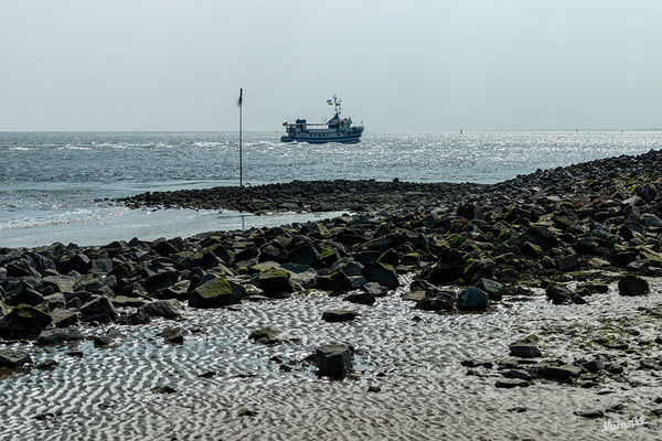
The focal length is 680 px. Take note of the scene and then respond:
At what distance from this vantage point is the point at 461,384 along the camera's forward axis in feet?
25.2

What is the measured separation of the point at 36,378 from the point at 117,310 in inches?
136

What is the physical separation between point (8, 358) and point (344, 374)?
4.26 meters

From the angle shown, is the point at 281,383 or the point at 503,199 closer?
the point at 281,383

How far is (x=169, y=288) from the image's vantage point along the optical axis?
12734 millimetres

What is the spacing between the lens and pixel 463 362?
329 inches

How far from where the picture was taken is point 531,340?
9.22 metres

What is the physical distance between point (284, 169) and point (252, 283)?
62.0 metres

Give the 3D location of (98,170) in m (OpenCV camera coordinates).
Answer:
(-24.77, -5.35, 72.75)

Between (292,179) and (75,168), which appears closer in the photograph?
(292,179)

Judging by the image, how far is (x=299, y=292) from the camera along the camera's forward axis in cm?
1296

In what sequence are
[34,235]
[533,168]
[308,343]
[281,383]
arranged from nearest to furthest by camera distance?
1. [281,383]
2. [308,343]
3. [34,235]
4. [533,168]

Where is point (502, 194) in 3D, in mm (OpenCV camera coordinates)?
(7315, -1105, 29078)

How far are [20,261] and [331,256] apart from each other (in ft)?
22.7

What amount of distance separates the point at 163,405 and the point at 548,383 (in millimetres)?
4216

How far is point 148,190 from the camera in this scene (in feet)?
161

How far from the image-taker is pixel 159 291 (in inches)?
503

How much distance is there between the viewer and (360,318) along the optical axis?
10.9 metres

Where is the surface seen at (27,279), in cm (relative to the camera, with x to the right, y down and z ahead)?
(-568, 110, 1275)

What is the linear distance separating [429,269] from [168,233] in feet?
47.6

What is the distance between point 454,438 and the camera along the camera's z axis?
621 cm

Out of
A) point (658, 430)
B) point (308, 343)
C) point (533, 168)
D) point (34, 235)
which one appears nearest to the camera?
point (658, 430)

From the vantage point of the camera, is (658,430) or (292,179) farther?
(292,179)
